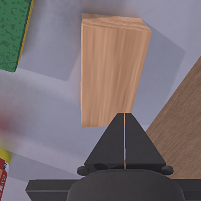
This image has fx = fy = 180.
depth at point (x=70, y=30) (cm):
18.8
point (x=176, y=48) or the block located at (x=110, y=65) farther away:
point (x=176, y=48)
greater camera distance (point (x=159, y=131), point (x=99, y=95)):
point (x=159, y=131)
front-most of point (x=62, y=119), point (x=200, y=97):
point (x=62, y=119)
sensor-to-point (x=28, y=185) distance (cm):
9.0
